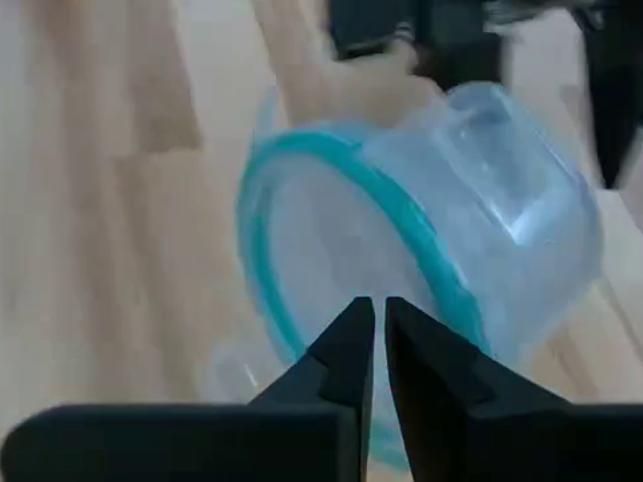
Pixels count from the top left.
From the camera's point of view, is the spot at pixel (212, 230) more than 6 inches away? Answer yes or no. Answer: Yes
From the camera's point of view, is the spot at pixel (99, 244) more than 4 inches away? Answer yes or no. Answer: Yes
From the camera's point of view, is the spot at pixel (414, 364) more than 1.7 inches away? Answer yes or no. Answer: Yes
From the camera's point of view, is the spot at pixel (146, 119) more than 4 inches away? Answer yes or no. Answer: Yes
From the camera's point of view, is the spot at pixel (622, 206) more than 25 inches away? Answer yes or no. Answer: No
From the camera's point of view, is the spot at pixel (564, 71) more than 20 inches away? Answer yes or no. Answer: No
